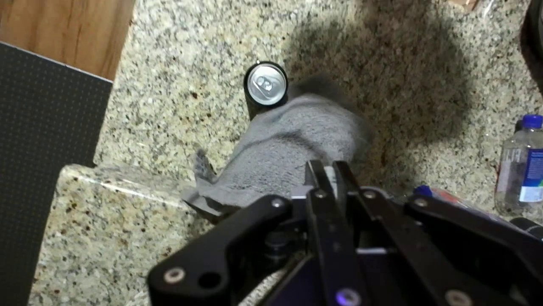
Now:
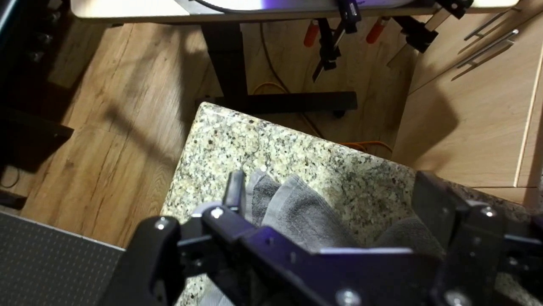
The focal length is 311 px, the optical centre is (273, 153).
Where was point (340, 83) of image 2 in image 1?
out of view
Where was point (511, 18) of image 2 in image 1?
out of view
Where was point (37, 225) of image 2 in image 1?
[17, 48]
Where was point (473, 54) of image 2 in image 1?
out of view
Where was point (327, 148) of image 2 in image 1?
out of view
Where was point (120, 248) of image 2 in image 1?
[105, 77]
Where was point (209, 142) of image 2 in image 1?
out of view
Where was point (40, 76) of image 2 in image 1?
out of view
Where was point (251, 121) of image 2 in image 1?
out of view
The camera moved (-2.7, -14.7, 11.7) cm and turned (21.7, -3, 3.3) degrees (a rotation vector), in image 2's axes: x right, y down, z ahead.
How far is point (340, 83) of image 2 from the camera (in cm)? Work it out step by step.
In image 1: out of view, so can't triangulate
Estimated depth ~ 139.7 cm
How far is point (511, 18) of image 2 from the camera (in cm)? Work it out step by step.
In image 1: out of view, so can't triangulate
Estimated depth ~ 78.6 cm
